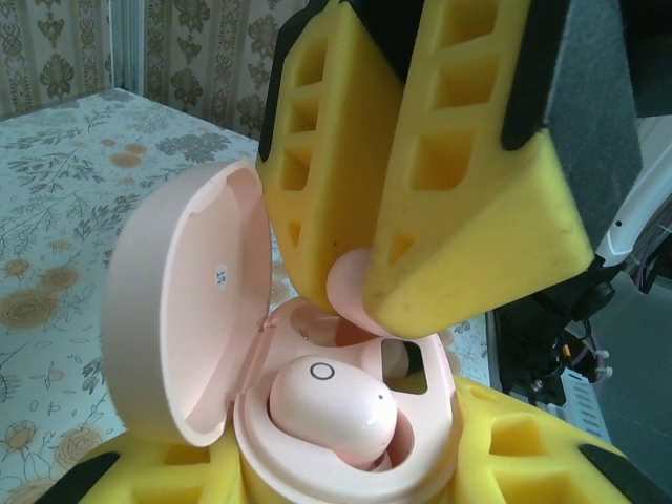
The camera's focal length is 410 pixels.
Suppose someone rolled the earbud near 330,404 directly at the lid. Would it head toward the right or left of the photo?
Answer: left
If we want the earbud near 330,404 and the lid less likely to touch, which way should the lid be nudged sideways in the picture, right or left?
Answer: left
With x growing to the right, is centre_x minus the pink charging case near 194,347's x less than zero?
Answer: no
